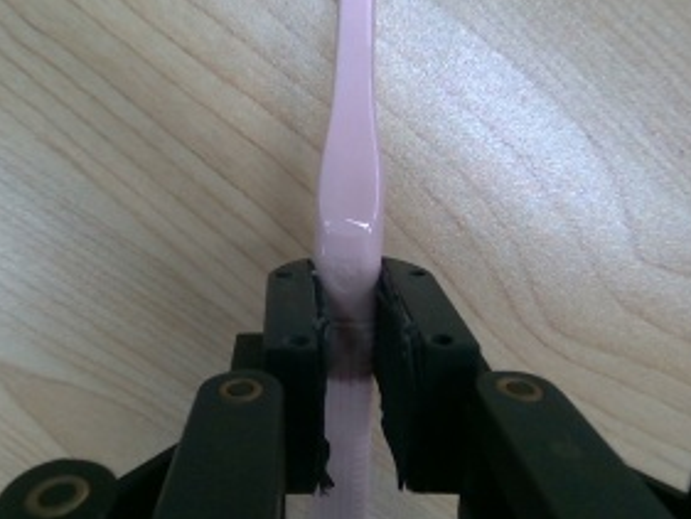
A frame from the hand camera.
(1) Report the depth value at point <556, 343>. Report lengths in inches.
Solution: Close to 5.3 in.
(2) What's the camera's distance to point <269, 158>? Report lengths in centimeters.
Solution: Roughly 12.2 cm from the viewpoint.
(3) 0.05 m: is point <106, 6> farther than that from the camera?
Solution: Yep
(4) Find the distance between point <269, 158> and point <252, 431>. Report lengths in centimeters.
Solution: Estimated: 7.5 cm.
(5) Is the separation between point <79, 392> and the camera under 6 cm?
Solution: Nope
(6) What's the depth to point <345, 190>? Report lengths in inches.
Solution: Looks like 3.6 in.
